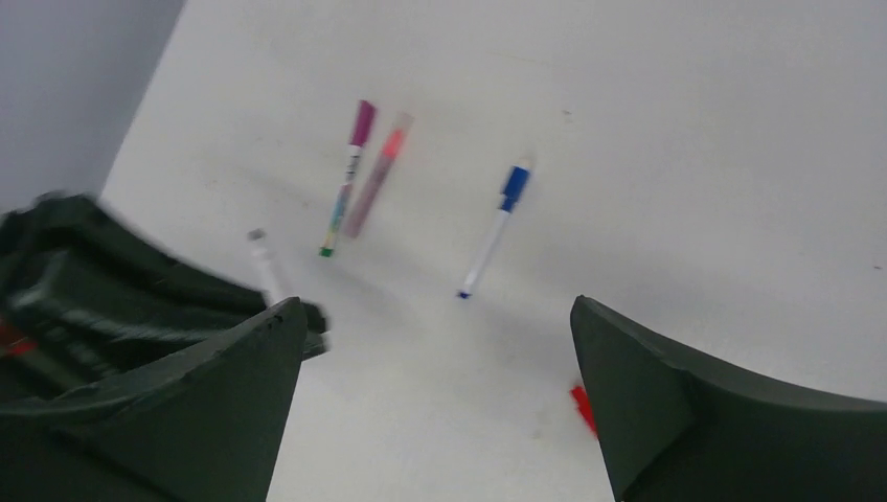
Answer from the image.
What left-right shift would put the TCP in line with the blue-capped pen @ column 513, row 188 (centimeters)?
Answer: Right 5.1 cm
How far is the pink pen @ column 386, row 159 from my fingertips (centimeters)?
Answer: 25.2 cm
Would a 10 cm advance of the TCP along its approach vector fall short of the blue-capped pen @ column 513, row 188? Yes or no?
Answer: Yes
